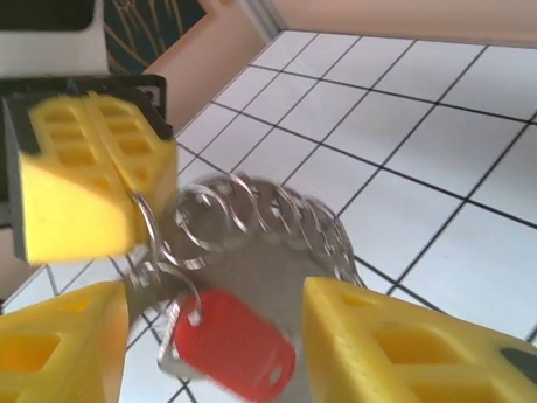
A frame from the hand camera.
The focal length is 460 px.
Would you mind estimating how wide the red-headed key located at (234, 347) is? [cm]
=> 2.1 cm.
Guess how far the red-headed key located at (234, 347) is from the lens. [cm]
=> 12.3 cm.
